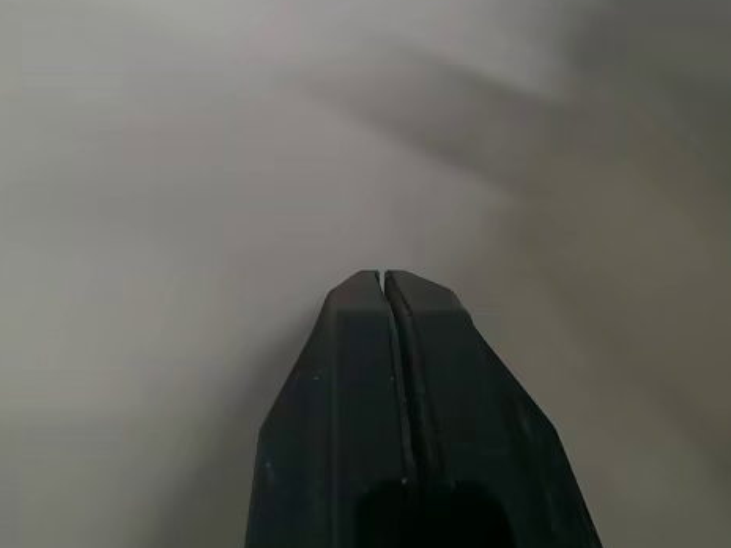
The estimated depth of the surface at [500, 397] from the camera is 6.7 cm.
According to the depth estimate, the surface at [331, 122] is 12.2 cm from the camera.
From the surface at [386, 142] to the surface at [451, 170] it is 1.4 cm.
